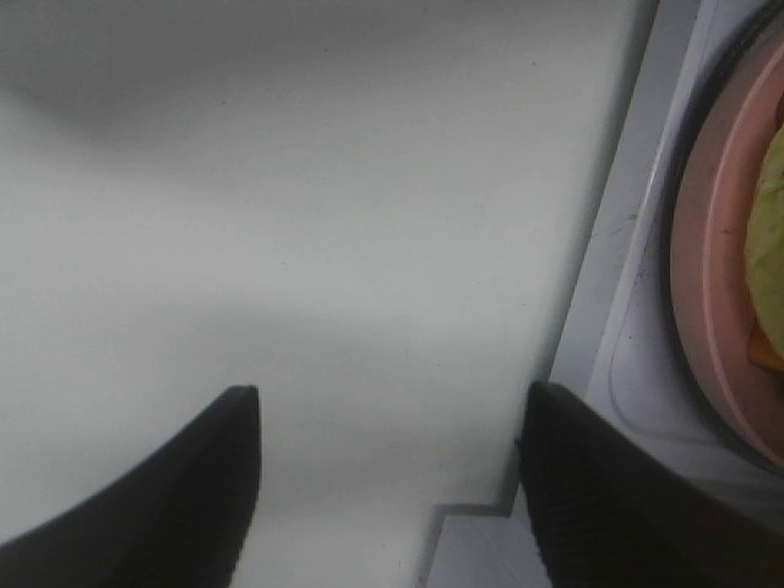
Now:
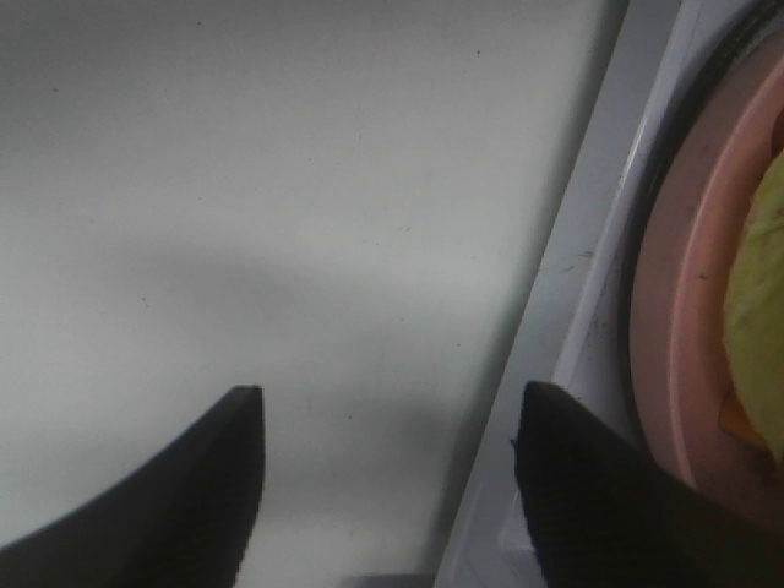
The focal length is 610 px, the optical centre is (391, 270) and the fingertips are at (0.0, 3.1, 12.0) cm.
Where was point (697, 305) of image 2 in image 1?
[723, 255]
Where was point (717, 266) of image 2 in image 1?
[737, 221]
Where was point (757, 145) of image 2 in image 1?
[764, 121]
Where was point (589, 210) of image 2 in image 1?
[632, 182]
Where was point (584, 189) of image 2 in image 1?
[627, 164]
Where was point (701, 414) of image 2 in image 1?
[732, 349]
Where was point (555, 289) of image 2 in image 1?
[607, 248]
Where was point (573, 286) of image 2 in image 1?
[622, 244]
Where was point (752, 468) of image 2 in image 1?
[778, 395]
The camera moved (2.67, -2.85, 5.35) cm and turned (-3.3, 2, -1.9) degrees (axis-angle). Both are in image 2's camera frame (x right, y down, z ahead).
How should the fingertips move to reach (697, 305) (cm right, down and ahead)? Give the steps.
In image 1: (723, 255)
Lens distortion: small
Without the rotation = (723, 255) rotated by (3.3, -2, 1.9) degrees = (698, 231)
Disparity in y = 231 - 305 = -74 px
Pixels from centre = 231 - 270 = -39 px
Depth = (focal length · move down - pixels from centre · move ahead) / disparity = (610 · (-2.85) - (-39) · 5.35) / (-74) = (-1738.5 - (-208.65)) / (-74) = -1529.85 / (-74) = 20.7 cm
Right of the camera = (x - centre x) · depth / focal length = (697 - 391) · 20.7 / 610 = 10.4 cm
Down from the camera = (y - centre y) · depth / focal length = (305 - 270) · 20.7 / 610 = 1.2 cm
From the fingertips = (right, down, depth) - fingertips = (10.4, 1.2, 20.7) - (0.0, 3.1, 12.0) = (10.4, -1.9, 8.7) cm
Between the fingers? no
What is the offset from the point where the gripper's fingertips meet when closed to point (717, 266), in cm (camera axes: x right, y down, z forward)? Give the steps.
In image 1: (737, 221)
Lens distortion: small
Without the rotation = (737, 221) rotated by (3.3, -2, 1.9) degrees = (713, 198)
Disparity in y = 198 - 266 = -68 px
Pixels from centre = 198 - 270 = -72 px
Depth = (focal length · move down - pixels from centre · move ahead) / disparity = (610 · (-2.85) - (-72) · 5.35) / (-68) = (-1738.5 - (-385.2)) / (-68) = -1353.3 / (-68) = 19.9 cm
Right of the camera = (x - centre x) · depth / focal length = (717 - 391) · 19.9 / 610 = 10.6 cm
Down from the camera = (y - centre y) · depth / focal length = (266 - 270) · 19.9 / 610 = -0.1 cm
From the fingertips = (right, down, depth) - fingertips = (10.6, -0.1, 19.9) - (0.0, 3.1, 12.0) = (10.6, -3.2, 7.9) cm
Between the fingers? no
